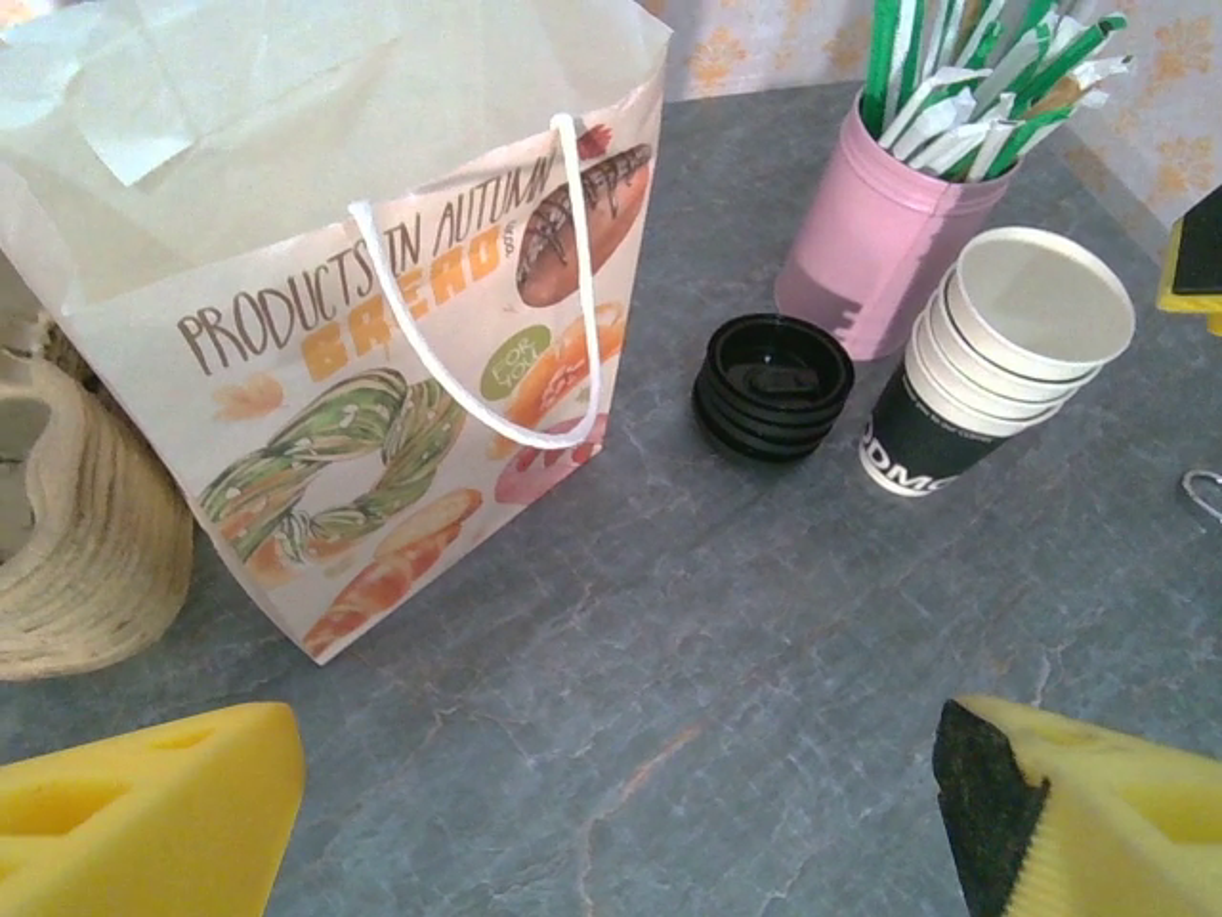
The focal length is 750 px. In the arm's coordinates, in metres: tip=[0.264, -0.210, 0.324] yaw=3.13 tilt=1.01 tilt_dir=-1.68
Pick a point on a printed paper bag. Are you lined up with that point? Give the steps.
Printed paper bag: at (344, 325)
Spot straight below the gripper: (519, 872)
Offset right in the image ≈ -0.067 m
Offset up in the image ≈ 0.129 m
Image right, in the arm's axes = (cos(yaw), sin(yaw)) = (cos(3.13), sin(3.13)) = (-1.000, 0.012)
Image up, in the arm's axes = (-sin(yaw), cos(yaw)) = (-0.012, -1.000)
Move = offset right × image right + offset up × image up = -0.067 × (-1.000, 0.012) + 0.129 × (-0.012, -1.000) = (0.065, -0.130) m
Target = tip + move = (0.264, -0.210) + (0.065, -0.130) = (0.329, -0.340) m
Distance to move = √(0.065² + (-0.130)²) = 0.145 m
Lined up (within 0.02 m)? 0.145 ≥ 0.02, so no
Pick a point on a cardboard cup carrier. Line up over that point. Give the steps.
Cardboard cup carrier: at (77, 516)
Spot straight below the gripper: (519, 872)
Offset right in the image ≈ -0.175 m
Offset up in the image ≈ 0.108 m
Image right, in the arm's axes = (cos(yaw), sin(yaw)) = (cos(3.13), sin(3.13)) = (-1.000, 0.012)
Image up, in the arm's axes = (-sin(yaw), cos(yaw)) = (-0.012, -1.000)
Move = offset right × image right + offset up × image up = -0.175 × (-1.000, 0.012) + 0.108 × (-0.012, -1.000) = (0.174, -0.110) m
Target = tip + move = (0.264, -0.210) + (0.174, -0.110) = (0.438, -0.320) m
Distance to move = √(0.174² + (-0.110)²) = 0.206 m
Lined up already (within 0.02 m)? 0.206 ≥ 0.02, so no
